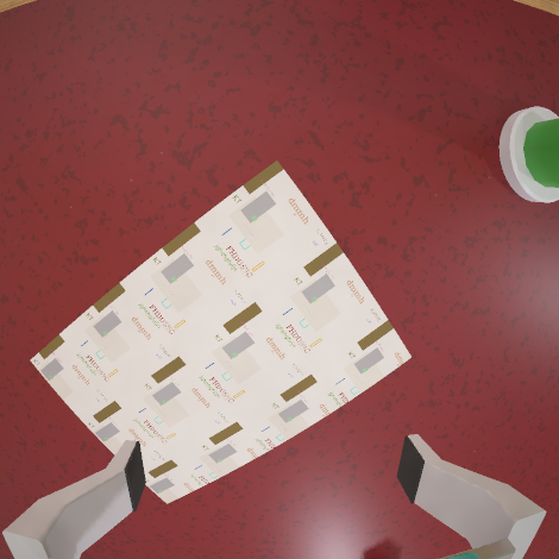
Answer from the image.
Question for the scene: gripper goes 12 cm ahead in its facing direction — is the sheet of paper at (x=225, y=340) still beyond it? Yes.
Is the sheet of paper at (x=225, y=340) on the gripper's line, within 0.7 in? No.
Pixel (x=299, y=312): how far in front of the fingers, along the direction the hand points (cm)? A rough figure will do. 19 cm forward.
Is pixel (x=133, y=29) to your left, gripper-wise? Yes.
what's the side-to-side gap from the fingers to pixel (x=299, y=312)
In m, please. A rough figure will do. About 0.03 m to the right.
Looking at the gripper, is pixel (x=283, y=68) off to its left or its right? That's right.
